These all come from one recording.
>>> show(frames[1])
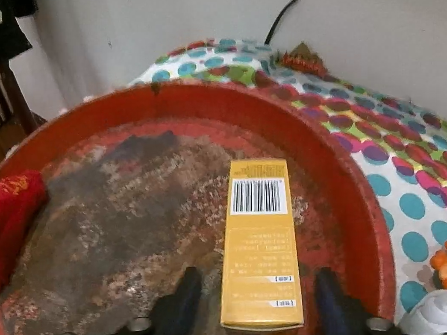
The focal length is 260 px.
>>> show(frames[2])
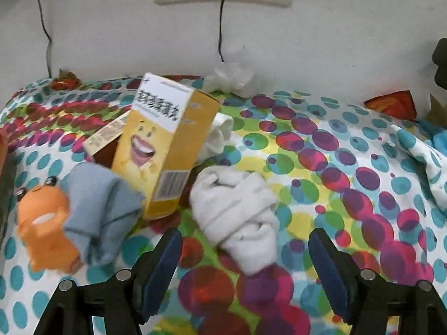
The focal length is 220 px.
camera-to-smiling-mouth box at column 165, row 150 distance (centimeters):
11.6
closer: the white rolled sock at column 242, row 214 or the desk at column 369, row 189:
white rolled sock
